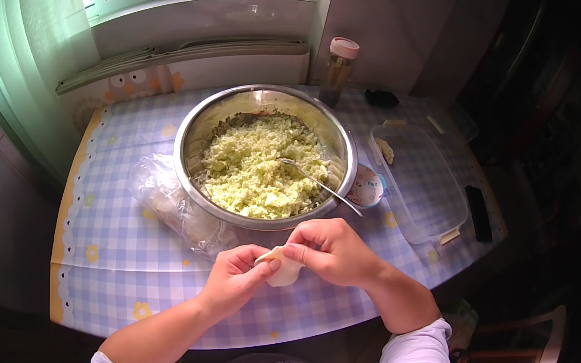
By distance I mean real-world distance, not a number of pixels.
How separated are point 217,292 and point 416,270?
0.361 meters

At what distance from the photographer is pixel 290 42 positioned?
0.507 m

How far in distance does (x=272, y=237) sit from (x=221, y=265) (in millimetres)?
112

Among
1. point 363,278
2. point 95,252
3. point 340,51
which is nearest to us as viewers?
point 363,278

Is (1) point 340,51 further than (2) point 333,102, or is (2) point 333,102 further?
(2) point 333,102

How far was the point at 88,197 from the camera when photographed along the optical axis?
1.055 feet

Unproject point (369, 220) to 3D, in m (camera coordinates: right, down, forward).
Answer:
(0.150, 0.073, 0.401)

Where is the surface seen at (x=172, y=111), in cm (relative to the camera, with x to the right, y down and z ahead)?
(-28.2, -16.9, 46.9)

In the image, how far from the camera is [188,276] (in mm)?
298

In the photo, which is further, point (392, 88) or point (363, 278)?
point (392, 88)

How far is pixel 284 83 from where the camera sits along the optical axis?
1.867 ft

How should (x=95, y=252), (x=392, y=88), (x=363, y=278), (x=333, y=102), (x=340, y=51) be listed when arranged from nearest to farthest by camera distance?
1. (x=363, y=278)
2. (x=95, y=252)
3. (x=340, y=51)
4. (x=333, y=102)
5. (x=392, y=88)

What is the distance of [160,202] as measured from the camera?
306 mm

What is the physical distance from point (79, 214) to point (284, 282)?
1.396 ft

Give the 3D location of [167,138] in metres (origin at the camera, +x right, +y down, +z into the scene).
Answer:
(-0.263, -0.094, 0.423)

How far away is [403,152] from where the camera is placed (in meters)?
0.514

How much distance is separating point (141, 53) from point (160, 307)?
59.4cm

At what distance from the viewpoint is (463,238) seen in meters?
0.420

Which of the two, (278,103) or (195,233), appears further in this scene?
(278,103)

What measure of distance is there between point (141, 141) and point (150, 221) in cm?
19.5

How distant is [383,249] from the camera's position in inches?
14.82

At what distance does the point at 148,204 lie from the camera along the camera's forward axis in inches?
12.42

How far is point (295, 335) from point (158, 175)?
13.25 inches
